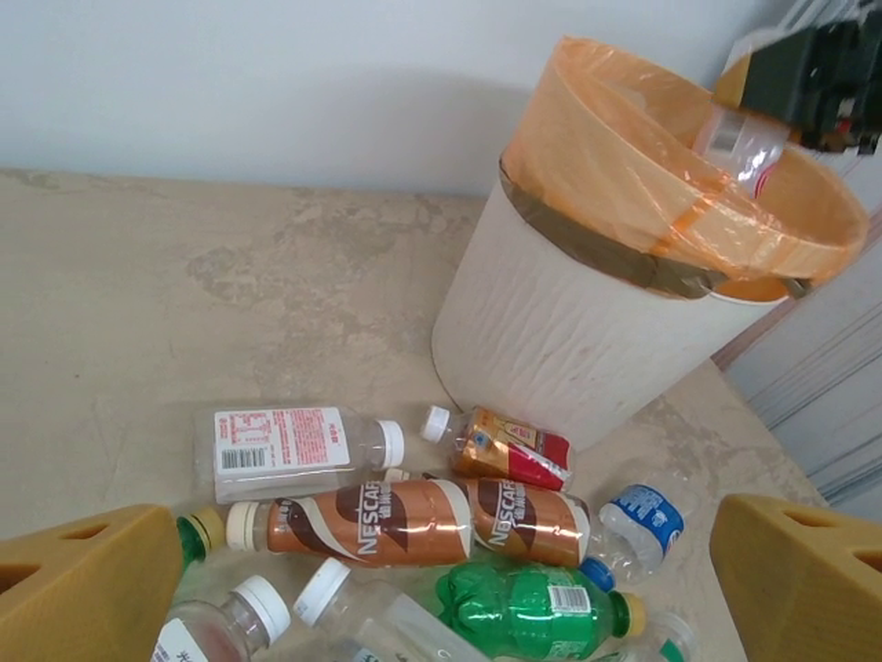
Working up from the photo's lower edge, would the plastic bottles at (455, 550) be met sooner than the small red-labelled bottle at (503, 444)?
yes
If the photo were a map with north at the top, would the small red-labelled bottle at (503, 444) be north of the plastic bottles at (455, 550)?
yes
